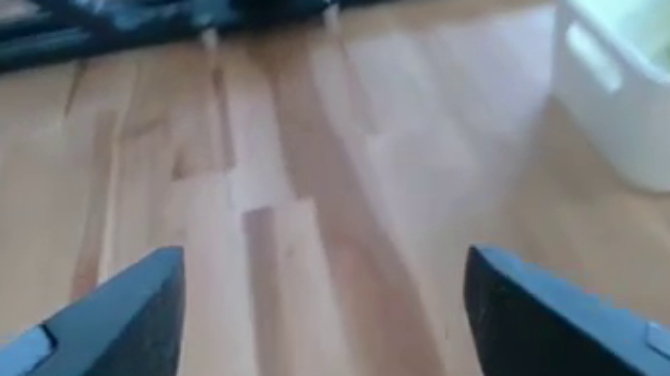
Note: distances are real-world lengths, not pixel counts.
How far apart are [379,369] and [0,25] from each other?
0.474 meters

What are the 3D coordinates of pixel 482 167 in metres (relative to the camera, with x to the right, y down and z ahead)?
(0.091, -0.013, 0.401)

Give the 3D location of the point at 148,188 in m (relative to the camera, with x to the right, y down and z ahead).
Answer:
(-0.125, 0.001, 0.406)

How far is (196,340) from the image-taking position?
0.322 meters

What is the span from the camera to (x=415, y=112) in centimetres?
44.5

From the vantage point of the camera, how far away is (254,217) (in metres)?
0.381

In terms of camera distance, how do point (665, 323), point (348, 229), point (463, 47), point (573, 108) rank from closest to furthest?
1. point (665, 323)
2. point (348, 229)
3. point (573, 108)
4. point (463, 47)

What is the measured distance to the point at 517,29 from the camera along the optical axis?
1.674 ft

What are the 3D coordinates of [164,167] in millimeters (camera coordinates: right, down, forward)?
(-119, -14, 421)

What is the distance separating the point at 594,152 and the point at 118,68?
0.374 meters

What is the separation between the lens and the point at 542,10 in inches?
20.81

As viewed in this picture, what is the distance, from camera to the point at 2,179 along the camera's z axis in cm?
42.3

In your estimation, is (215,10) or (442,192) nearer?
(442,192)

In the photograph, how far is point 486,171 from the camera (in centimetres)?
39.8

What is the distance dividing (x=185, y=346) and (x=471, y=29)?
344 millimetres

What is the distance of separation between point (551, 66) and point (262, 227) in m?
0.252

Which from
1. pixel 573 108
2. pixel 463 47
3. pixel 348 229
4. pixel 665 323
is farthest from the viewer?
pixel 463 47

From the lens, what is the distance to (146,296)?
0.268 feet

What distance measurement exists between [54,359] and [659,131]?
347 millimetres

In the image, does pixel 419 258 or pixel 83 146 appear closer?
pixel 419 258

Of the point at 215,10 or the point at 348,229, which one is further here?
the point at 215,10

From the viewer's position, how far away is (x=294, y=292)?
0.340 meters

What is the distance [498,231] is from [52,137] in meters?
0.327
